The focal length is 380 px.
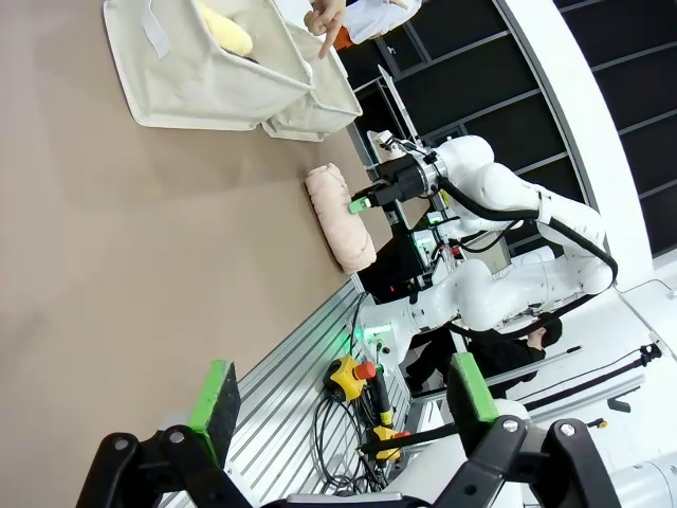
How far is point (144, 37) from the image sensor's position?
1.164 ft

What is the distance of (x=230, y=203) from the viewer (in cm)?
50.8

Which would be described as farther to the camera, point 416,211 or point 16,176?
point 416,211

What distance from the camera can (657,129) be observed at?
11.249 ft

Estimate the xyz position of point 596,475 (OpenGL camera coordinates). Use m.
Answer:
(0.067, -0.056, -0.072)

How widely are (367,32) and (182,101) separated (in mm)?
2737

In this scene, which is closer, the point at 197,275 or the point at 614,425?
the point at 197,275

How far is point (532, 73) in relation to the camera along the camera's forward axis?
3.791 meters

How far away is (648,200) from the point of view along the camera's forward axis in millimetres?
3704

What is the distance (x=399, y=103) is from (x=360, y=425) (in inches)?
160.27

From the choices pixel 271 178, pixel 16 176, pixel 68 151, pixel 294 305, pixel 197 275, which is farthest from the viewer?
pixel 271 178

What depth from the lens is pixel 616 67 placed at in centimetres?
340.6

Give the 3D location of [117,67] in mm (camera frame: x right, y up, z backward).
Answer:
(-267, 235, -372)

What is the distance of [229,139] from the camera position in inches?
21.95

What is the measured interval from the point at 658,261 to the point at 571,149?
1.945 m

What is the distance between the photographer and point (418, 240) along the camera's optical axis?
2099 millimetres

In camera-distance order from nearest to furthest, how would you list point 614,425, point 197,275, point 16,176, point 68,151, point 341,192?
point 16,176 < point 68,151 < point 197,275 < point 341,192 < point 614,425

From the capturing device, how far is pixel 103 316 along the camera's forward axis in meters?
0.284

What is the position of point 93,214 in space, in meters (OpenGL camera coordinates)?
(-0.226, 0.043, -0.305)

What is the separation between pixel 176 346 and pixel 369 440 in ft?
2.282

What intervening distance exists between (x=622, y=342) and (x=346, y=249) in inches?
147.20

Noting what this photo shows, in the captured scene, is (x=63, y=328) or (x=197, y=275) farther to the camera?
(x=197, y=275)

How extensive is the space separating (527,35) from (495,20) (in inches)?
16.81
